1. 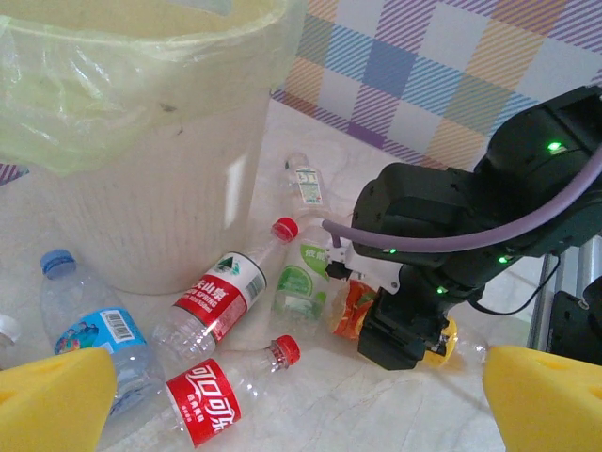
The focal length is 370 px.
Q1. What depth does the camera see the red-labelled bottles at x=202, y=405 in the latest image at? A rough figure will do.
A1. Depth: 0.31 meters.

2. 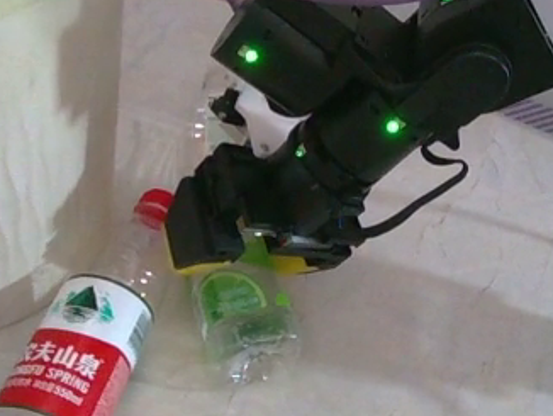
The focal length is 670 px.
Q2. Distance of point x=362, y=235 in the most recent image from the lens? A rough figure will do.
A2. It's 0.45 meters away.

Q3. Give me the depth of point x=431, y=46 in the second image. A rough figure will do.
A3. Looks like 0.32 meters.

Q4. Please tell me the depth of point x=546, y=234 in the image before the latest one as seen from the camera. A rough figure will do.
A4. Estimated at 0.22 meters.

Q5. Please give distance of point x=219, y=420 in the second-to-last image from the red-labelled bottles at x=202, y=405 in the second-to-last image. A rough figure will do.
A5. Around 0.02 meters.

